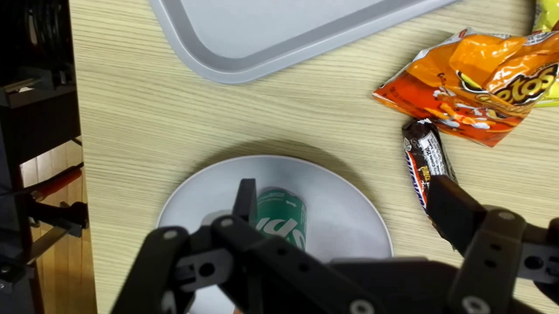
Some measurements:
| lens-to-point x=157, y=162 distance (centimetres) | 33.7 |
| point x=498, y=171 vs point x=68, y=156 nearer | point x=498, y=171 |
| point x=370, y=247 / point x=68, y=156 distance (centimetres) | 128.3 |
